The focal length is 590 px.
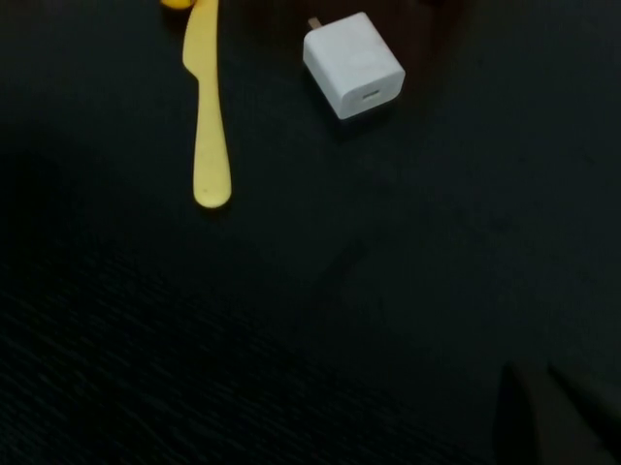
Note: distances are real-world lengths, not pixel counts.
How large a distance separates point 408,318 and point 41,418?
201 millimetres

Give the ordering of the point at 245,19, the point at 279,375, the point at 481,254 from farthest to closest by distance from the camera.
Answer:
the point at 245,19
the point at 481,254
the point at 279,375

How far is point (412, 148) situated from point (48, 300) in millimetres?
234

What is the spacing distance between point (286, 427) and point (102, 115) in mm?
222

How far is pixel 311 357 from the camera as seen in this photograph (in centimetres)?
32.1

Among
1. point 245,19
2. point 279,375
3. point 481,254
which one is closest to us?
point 279,375

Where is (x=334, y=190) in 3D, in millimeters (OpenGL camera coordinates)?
(16, 34, -361)

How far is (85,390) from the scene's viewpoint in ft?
1.013

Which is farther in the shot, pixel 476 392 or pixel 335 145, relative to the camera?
pixel 335 145

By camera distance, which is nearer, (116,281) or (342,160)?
(116,281)

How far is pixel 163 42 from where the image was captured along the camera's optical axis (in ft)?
1.306

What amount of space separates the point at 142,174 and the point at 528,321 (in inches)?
9.53

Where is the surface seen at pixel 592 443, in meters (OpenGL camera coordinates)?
(0.042, -0.029, -0.088)

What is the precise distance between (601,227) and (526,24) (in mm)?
159

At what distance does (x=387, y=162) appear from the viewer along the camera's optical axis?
37.1 centimetres

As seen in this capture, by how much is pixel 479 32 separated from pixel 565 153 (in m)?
0.107

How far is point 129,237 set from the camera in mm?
342

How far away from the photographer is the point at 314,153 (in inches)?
14.59

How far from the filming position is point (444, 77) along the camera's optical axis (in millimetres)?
399

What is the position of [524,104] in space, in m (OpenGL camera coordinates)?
(0.143, 0.094, -0.394)

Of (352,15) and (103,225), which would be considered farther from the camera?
(352,15)

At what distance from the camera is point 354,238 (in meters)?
0.350

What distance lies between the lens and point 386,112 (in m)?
0.385
